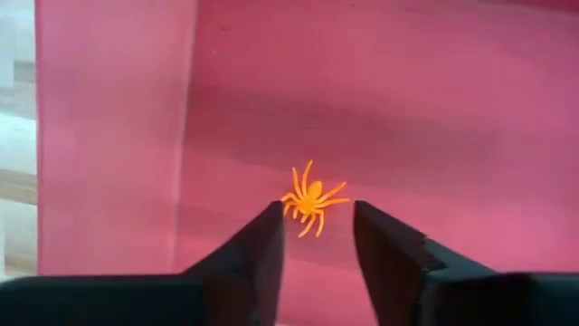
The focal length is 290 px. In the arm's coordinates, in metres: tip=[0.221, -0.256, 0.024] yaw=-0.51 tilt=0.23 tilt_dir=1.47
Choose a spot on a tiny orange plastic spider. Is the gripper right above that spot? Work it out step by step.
Tiny orange plastic spider: at (308, 202)
Spot straight below the gripper: (323, 192)
Gap right in the image ≈ -0.007 m
Gap up in the image ≈ -0.005 m
Image right, in the arm's axes = (cos(yaw), sin(yaw)) = (cos(-0.51), sin(-0.51)) = (0.873, -0.488)
Image up, in the arm's axes = (-sin(yaw), cos(yaw)) = (0.488, 0.873)
Move = gap right × image right + gap up × image up = -0.007 × (0.873, -0.488) + (-0.005) × (0.488, 0.873) = (-0.009, -0.001) m
Goal = tip + move = (0.221, -0.256) + (-0.009, -0.001) = (0.212, -0.257) m
Length of the move = √((-0.009)² + (-0.001)²) = 0.009 m
Lined up (within 0.02 m)? 0.009 < 0.02, so yes
